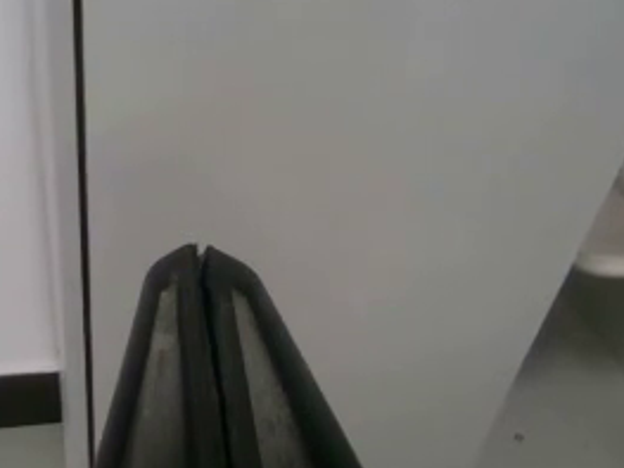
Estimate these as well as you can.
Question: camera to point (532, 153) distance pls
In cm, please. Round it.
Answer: about 40cm

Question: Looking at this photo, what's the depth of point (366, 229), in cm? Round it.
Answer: about 39cm

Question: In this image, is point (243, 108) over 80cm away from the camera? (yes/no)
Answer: no

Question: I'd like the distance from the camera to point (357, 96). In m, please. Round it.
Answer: about 0.35m

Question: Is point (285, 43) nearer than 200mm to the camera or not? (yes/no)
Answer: no

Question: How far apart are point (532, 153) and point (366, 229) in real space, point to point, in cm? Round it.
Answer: about 8cm

